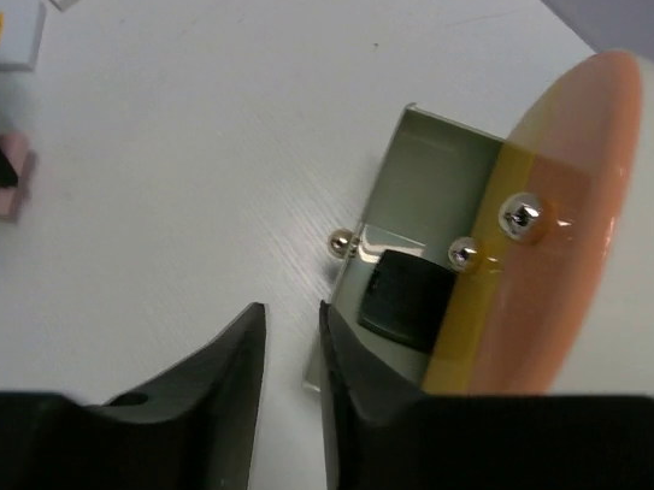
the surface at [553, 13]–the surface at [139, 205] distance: 45.5 centimetres.
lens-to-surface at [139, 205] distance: 42.9 centimetres.
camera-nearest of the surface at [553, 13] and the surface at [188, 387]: The surface at [188, 387].
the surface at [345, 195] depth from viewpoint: 43.5 centimetres.
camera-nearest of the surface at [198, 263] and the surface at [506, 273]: The surface at [506, 273].
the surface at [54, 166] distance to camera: 43.7 centimetres.
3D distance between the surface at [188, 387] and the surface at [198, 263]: 34.5 centimetres.
